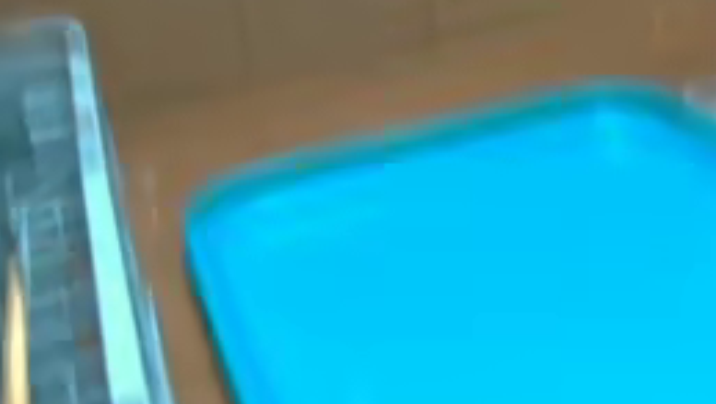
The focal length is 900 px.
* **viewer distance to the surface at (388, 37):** 66 cm
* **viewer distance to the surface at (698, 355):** 37 cm
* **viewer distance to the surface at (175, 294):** 44 cm
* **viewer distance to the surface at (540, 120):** 54 cm
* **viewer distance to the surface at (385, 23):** 66 cm
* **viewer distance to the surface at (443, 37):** 68 cm
